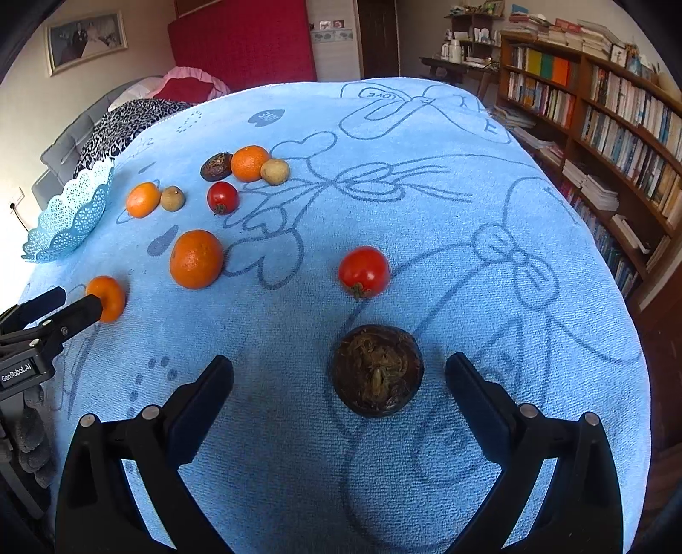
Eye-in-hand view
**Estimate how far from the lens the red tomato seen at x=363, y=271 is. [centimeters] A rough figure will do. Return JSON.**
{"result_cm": 13}

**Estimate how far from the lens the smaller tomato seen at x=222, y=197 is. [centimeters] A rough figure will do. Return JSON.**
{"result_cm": 19}

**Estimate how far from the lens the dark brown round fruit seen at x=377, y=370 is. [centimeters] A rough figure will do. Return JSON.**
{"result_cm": 9}

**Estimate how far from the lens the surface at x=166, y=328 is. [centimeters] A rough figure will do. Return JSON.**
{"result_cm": 14}

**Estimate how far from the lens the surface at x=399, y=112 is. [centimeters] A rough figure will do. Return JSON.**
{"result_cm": 29}

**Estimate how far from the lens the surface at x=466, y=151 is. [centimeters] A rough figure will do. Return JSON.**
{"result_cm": 24}

